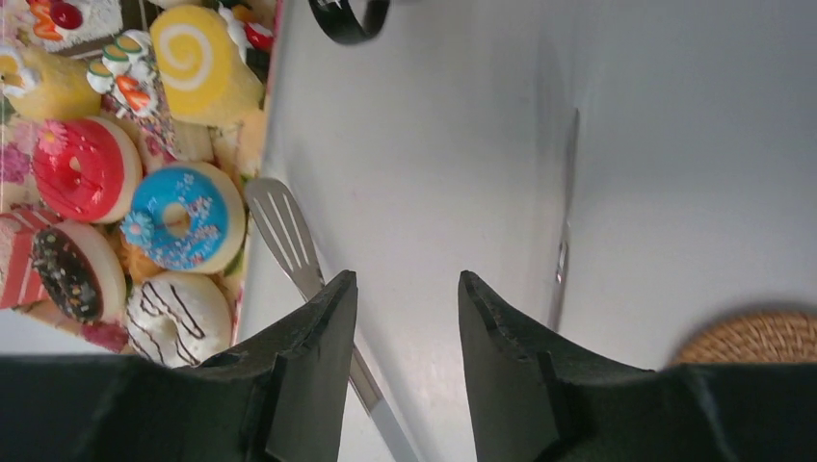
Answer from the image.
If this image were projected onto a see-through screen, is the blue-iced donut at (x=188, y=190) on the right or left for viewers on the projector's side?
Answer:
Left.
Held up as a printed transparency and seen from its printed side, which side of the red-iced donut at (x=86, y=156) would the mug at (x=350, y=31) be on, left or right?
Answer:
Right.
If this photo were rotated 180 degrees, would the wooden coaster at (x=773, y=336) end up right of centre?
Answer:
No.
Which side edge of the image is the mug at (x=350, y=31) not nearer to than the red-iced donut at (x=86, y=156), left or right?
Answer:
Left.
